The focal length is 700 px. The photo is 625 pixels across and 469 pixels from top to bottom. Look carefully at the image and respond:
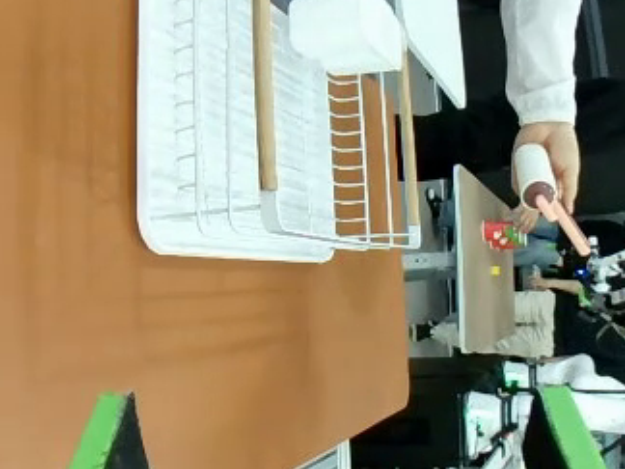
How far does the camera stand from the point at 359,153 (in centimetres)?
113.6

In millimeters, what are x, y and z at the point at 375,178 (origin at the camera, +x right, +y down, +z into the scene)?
(109, -97, 1212)

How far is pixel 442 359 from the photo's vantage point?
6.801 ft

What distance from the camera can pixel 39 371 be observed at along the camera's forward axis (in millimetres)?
468

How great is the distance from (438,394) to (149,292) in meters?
1.44

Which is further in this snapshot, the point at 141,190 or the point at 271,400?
the point at 271,400

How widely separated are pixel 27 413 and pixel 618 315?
98.8 cm

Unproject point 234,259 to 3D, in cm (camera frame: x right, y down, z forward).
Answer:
(-8.3, 2.7, 74.0)

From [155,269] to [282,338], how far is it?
258mm

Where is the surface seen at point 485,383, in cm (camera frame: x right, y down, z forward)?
(51.5, 44.7, 202.2)

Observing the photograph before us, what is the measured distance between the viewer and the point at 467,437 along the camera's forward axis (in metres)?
1.86

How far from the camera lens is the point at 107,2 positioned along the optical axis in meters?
0.57

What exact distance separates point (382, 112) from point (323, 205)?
0.37 metres

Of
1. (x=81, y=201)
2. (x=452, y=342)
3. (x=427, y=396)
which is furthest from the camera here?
(x=452, y=342)

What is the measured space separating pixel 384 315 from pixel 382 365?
3.53 inches

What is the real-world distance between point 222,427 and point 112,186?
27.5 centimetres

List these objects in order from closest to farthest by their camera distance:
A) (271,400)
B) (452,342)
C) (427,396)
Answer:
(271,400), (427,396), (452,342)

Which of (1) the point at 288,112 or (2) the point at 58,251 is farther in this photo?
(1) the point at 288,112

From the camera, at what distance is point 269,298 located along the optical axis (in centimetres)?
80.6

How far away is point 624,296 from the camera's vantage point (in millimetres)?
1118

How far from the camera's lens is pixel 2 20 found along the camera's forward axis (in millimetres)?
454

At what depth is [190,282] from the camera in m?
0.66

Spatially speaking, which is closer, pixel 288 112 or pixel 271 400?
pixel 271 400
